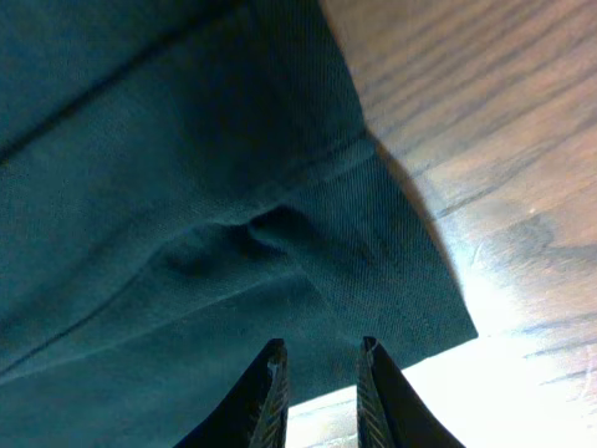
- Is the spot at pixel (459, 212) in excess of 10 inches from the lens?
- No
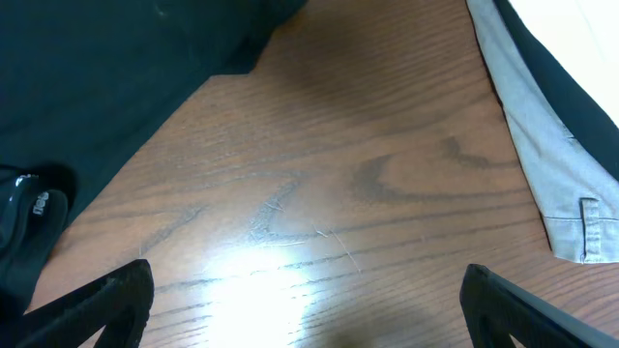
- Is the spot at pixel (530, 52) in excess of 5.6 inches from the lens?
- Yes
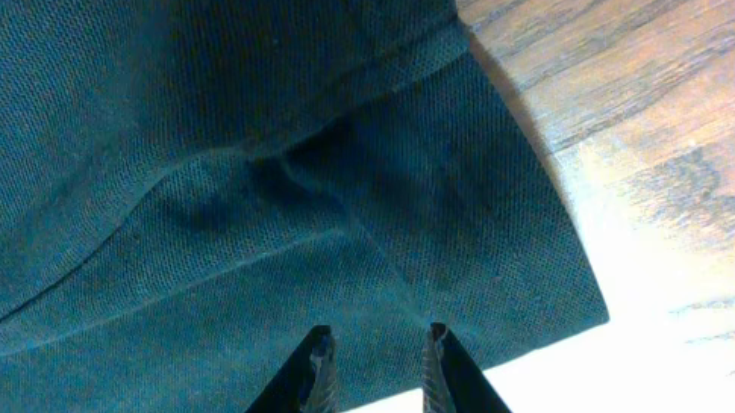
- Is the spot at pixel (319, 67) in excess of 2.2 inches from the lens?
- Yes
